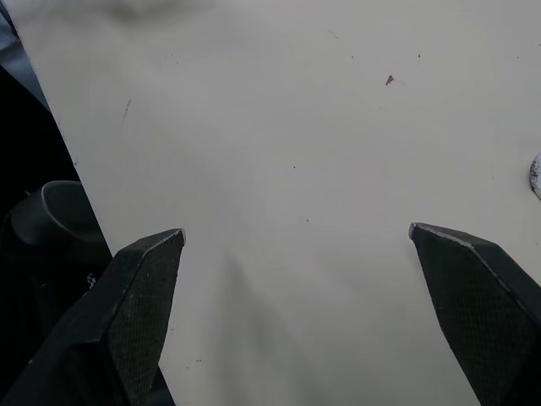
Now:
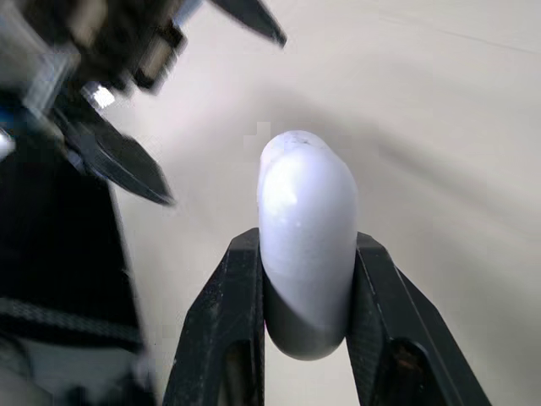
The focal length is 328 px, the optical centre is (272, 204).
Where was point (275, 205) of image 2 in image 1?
moved
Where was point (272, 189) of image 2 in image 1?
moved
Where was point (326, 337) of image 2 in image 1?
moved
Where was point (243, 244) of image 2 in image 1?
on the gripper
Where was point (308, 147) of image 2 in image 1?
moved
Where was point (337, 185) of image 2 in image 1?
moved
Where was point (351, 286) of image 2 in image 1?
on the gripper
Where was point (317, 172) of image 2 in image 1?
out of view
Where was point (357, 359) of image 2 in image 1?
on the gripper
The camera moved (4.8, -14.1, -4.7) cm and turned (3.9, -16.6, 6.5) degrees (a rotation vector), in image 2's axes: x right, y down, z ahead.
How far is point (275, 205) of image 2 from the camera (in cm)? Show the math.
Match in image 1: it moved, so can't triangulate
Depth by eye ≈ 6.5 cm
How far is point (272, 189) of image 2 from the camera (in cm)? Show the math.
Match in image 1: it moved, so can't triangulate
Depth by eye ≈ 6.5 cm
